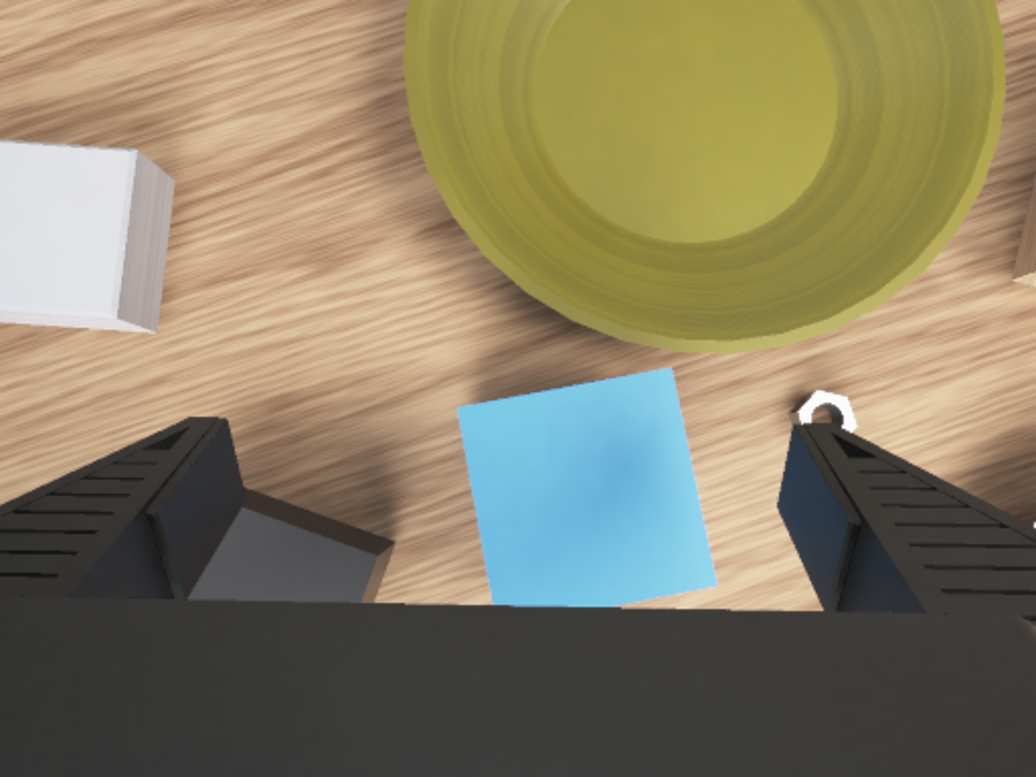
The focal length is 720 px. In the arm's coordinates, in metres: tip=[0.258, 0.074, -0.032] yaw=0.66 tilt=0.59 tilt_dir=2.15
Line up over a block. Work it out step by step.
Block: pixel (587, 494)
Spot straight below the gripper: (507, 461)
Offset right in the picture ≈ 0.016 m
Offset up in the picture ≈ -0.006 m
Picture right, in the arm's axes = (cos(yaw), sin(yaw)) = (cos(0.66), sin(0.66)) = (0.790, 0.613)
Picture up, in the arm's axes = (-sin(yaw), cos(yaw)) = (-0.613, 0.790)
Move = offset right * picture right + offset up * picture up = 0.016 * (0.790, 0.613) + (-0.006) * (-0.613, 0.790) = (0.016, 0.005) m
Target = tip + move = (0.258, 0.074) + (0.016, 0.005) = (0.274, 0.079) m
Length of the move = sqrt(0.016^2 + 0.005^2) = 0.017 m
Lined up before the move (within 0.02 m)? 0.017 < 0.02, so yes
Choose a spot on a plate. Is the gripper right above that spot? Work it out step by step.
Plate: pixel (707, 152)
Spot straight below the gripper: (507, 461)
Offset right in the picture ≈ 0.051 m
Offset up in the picture ≈ 0.080 m
Picture right, in the arm's axes = (cos(yaw), sin(yaw)) = (cos(0.66), sin(0.66)) = (0.790, 0.613)
Picture up, in the arm's axes = (-sin(yaw), cos(yaw)) = (-0.613, 0.790)
Move = offset right * picture right + offset up * picture up = 0.051 * (0.790, 0.613) + 0.080 * (-0.613, 0.790) = (-0.009, 0.094) m
Target = tip + move = (0.258, 0.074) + (-0.009, 0.094) = (0.249, 0.168) m
Length of the move = sqrt((-0.009)^2 + 0.094^2) = 0.094 m
Lined up (within 0.02 m)? 0.094 >= 0.02, so no
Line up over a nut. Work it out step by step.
Nut: pixel (830, 403)
Spot straight below the gripper: (507, 461)
Offset right in the picture ≈ 0.080 m
Offset up in the picture ≈ 0.015 m
Picture right, in the arm's axes = (cos(yaw), sin(yaw)) = (cos(0.66), sin(0.66)) = (0.790, 0.613)
Picture up, in the arm's axes = (-sin(yaw), cos(yaw)) = (-0.613, 0.790)
Move = offset right * picture right + offset up * picture up = 0.080 * (0.790, 0.613) + 0.015 * (-0.613, 0.790) = (0.054, 0.061) m
Target = tip + move = (0.258, 0.074) + (0.054, 0.061) = (0.312, 0.135) m
Length of the move = sqrt(0.054^2 + 0.061^2) = 0.081 m
Lined up before the move (within 0.02 m)? 0.081 >= 0.02, so no
